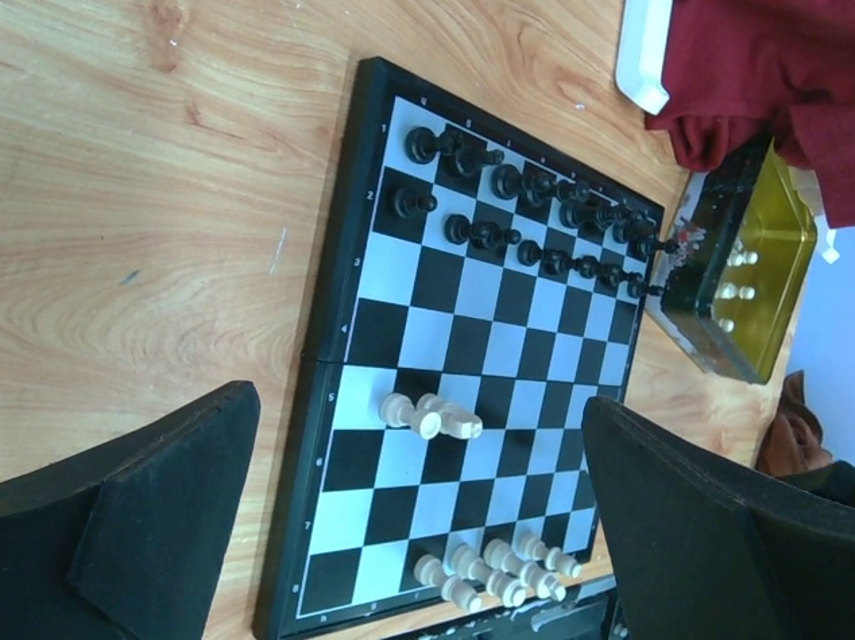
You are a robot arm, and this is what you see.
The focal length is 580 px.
the red cloth at (843,70) axial distance ahead of gripper (inches):
11.6
lateral correction for the red cloth at (843,70) (inches):
right 10.8
depth of the board at (461,324) (inches):
12.7
the board at (461,324) L/R of the fingertips:
right
